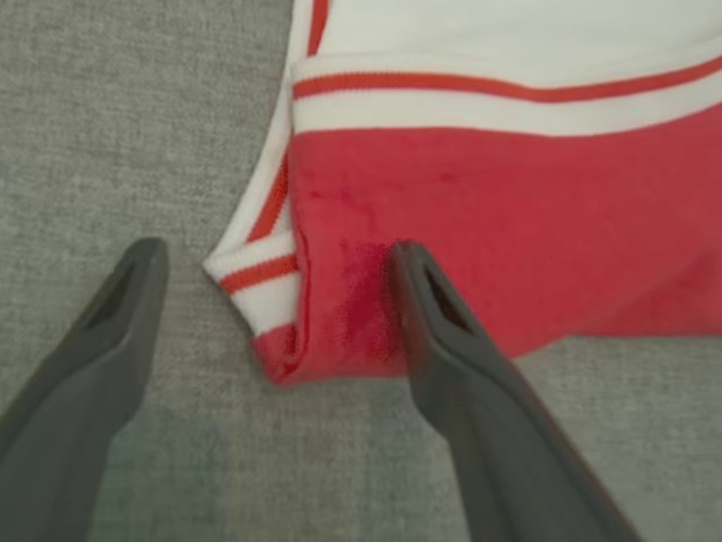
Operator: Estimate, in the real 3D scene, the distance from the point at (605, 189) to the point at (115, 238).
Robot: 10 cm.
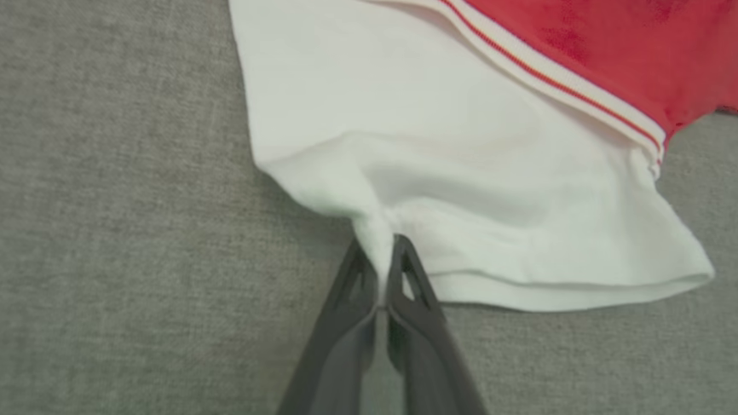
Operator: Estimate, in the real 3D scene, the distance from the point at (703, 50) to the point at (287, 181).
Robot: 19 cm.
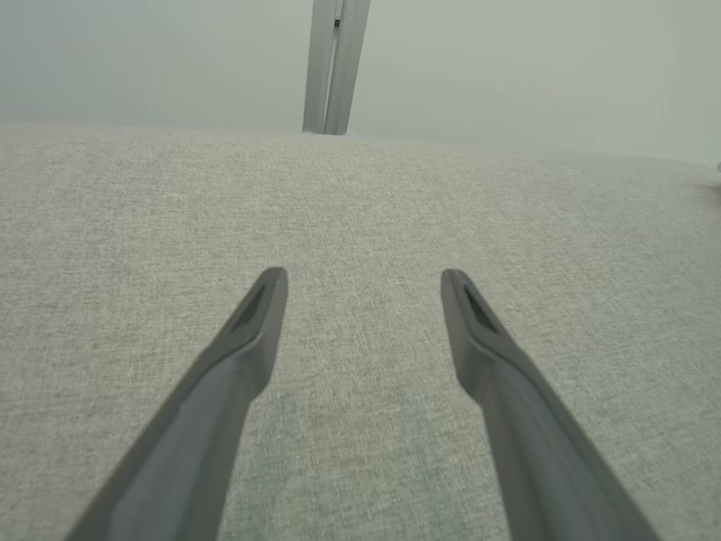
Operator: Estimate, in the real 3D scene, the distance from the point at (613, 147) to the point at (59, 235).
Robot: 97 cm.
